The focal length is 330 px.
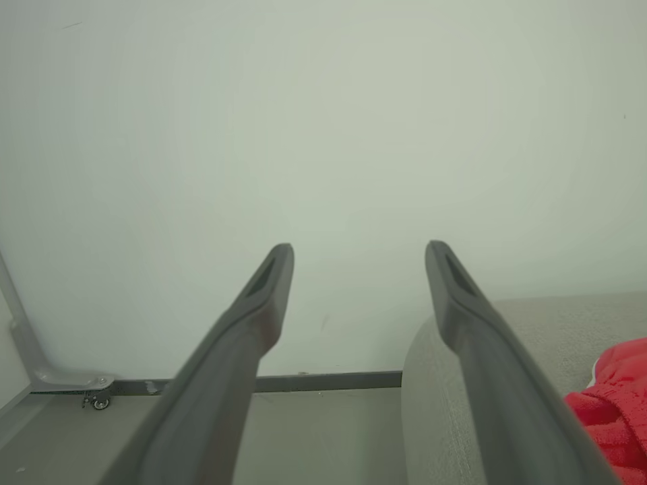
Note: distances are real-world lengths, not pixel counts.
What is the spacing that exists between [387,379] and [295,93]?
68.3 cm

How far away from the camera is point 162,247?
76.2 cm

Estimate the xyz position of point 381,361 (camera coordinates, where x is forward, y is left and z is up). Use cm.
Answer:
(81.3, -14.2, -29.3)

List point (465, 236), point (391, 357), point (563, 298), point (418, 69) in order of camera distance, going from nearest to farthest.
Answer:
point (563, 298)
point (418, 69)
point (465, 236)
point (391, 357)

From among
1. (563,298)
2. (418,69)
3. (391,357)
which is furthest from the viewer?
(391,357)

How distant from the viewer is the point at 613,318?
0.397 metres

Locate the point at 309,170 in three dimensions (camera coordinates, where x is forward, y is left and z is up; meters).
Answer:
(0.667, 0.027, 0.143)

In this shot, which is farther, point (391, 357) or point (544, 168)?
point (391, 357)

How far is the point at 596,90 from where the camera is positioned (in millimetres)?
553

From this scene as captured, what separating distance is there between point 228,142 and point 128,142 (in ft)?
0.684

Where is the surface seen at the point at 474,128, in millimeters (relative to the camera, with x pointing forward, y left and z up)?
(603, -281, 212)

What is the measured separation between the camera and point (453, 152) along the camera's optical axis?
2.045 ft

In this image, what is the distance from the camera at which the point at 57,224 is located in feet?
2.518

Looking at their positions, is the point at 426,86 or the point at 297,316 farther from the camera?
the point at 297,316

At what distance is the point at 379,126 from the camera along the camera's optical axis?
623mm

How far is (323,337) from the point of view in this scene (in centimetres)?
80.4

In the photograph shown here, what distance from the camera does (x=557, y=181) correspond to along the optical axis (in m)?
0.619

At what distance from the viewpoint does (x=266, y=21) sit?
1.906ft

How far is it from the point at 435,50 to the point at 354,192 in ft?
0.950

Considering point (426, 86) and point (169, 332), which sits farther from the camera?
point (169, 332)

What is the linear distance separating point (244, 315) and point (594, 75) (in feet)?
2.442

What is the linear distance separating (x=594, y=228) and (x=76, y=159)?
1.080 metres

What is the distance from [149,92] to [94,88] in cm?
11.4
